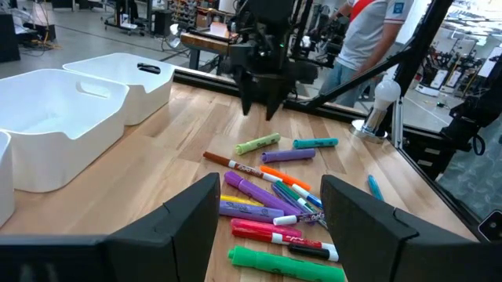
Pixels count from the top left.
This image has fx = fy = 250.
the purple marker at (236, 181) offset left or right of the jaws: 3.4cm to the left
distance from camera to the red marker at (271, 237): 28.9cm
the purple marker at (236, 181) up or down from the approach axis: down
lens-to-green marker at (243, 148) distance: 46.0cm
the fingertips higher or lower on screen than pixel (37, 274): higher
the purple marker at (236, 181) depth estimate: 36.8cm
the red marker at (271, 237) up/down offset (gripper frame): 14.4cm down
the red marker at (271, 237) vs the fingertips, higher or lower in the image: lower
